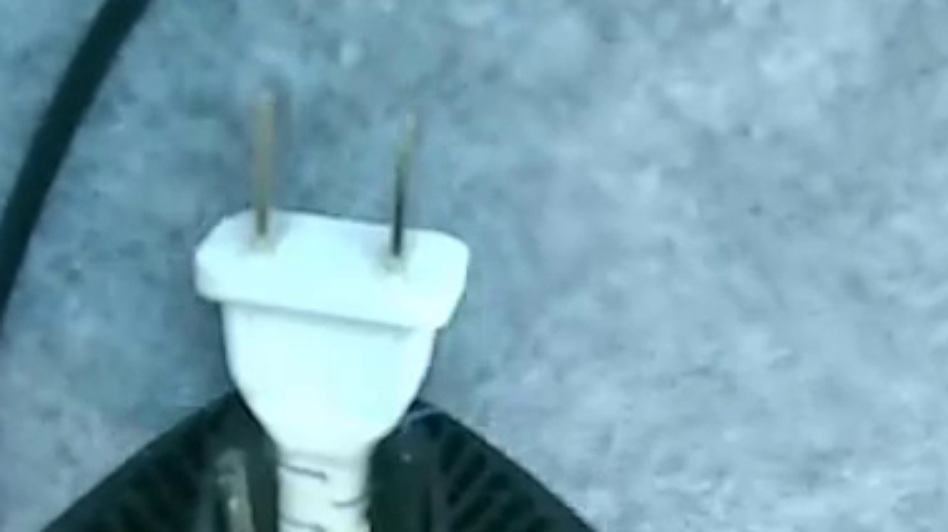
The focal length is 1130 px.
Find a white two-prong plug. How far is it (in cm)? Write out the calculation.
Pixel: (334, 302)
Edges: (220, 311), (421, 383)
Span in the image = √((421 - 220)² + (383 - 311)²) = 214 px
Actual span ≈ 2.0 cm
Distance from the camera = focal length × actual span / span in the image = 1130 × 2.0 / 214 = 10.6 cm
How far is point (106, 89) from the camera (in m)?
0.109
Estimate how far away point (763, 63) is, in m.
0.110
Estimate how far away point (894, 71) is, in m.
0.111
